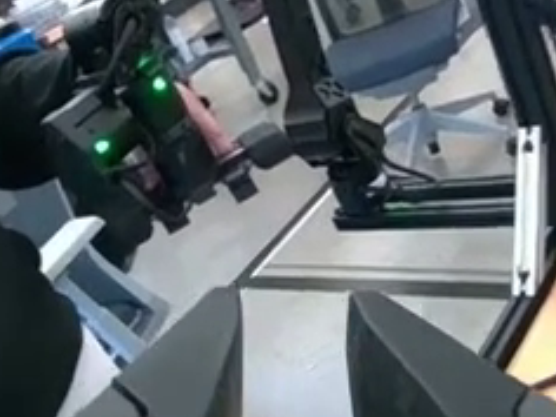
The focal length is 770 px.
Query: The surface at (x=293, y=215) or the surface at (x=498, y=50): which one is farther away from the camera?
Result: the surface at (x=293, y=215)
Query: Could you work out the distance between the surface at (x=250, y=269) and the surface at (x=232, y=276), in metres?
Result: Best guess: 0.07 m.
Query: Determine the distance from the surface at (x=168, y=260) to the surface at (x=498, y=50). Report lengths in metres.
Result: approx 2.67 m
